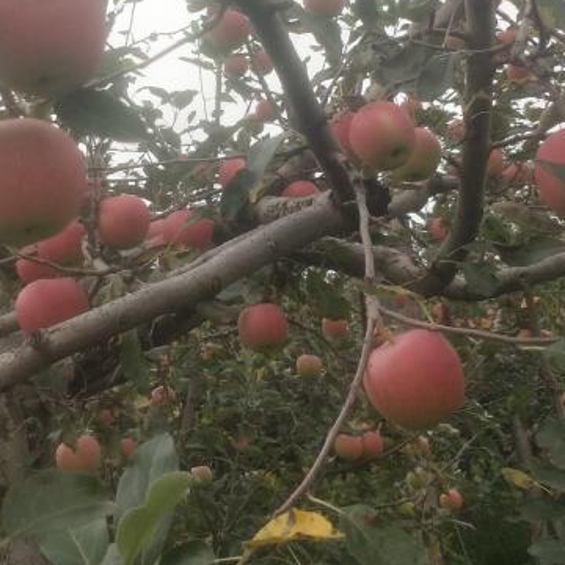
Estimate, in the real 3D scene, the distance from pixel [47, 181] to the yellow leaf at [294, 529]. 25.9 centimeters
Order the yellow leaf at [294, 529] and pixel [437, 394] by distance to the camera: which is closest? The yellow leaf at [294, 529]
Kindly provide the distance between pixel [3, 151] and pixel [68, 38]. 9.1 centimeters
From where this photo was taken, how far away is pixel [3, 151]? 66.7 centimeters
